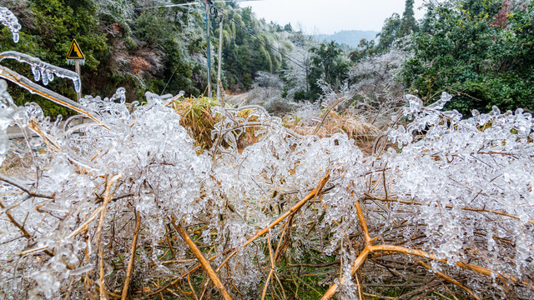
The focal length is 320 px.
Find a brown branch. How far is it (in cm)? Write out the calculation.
Pixel: (282, 217)
Edges: (217, 268), (329, 177)
Span in pixels = √((329 − 217)² + (268 − 177)²) = 144 px
Physical span ≈ 50.0 cm
Distance = focal length × physical span / span in pixels = 320 × 50.0 / 144 = 111.1 cm
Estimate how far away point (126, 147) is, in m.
1.050
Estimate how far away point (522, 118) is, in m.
1.090
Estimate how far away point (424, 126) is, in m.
1.128
